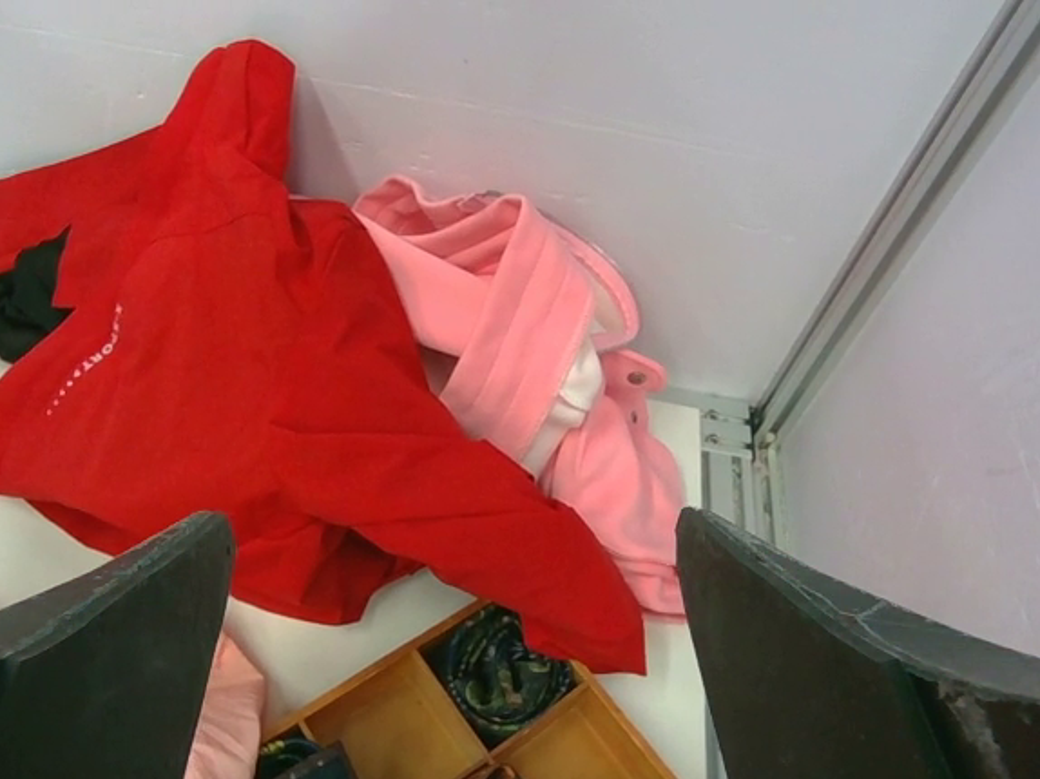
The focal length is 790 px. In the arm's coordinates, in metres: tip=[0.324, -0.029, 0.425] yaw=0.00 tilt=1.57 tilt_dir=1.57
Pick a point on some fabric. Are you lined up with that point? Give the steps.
Fabric: pixel (513, 294)
Going straight down, the gripper lands: below the image
Error right in the image: about 0.058 m
Error up in the image: about 0.323 m
Image right, in the arm's axes = (cos(yaw), sin(yaw)) = (cos(0.00), sin(0.00)) = (1.000, 0.000)
Image up, in the arm's axes = (-sin(yaw), cos(yaw)) = (0.000, 1.000)
Move = error right * image right + error up * image up = 0.058 * (1.000, 0.000) + 0.323 * (0.000, 1.000) = (0.058, 0.323) m
New position = tip + move = (0.324, -0.029) + (0.058, 0.323) = (0.382, 0.294) m
Length of the move = sqrt(0.058^2 + 0.323^2) = 0.328 m
Lined up (within 0.02 m)? 0.328 >= 0.02, so no
